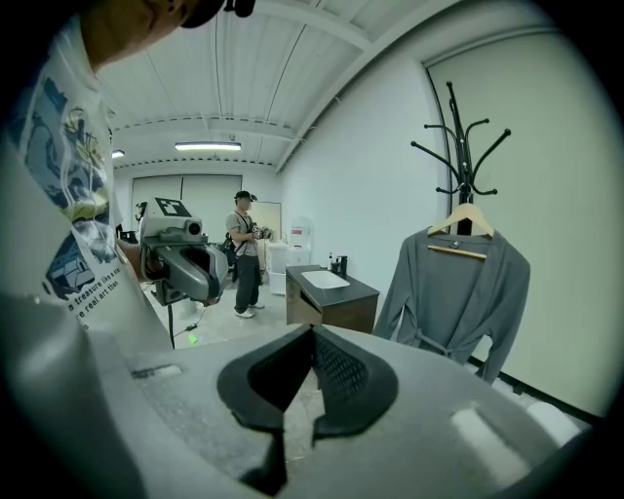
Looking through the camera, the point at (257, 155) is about 3.5 m away.
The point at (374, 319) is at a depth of 1.0 m.
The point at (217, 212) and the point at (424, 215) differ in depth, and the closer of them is the point at (424, 215).
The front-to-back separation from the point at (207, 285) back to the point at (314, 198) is 1.9 m.
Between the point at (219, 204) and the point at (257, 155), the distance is 1.8 m.
